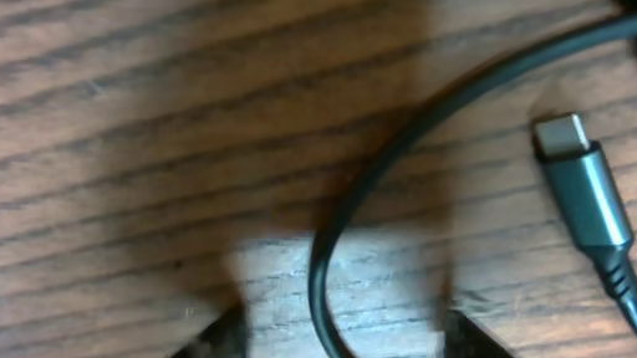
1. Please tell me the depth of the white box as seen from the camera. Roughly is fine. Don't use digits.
Not in frame.
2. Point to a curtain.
Curtain not visible.
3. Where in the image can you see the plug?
x=584, y=184
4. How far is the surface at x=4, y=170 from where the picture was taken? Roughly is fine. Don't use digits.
Three inches.
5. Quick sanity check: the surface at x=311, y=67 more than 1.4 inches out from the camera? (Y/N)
Y.
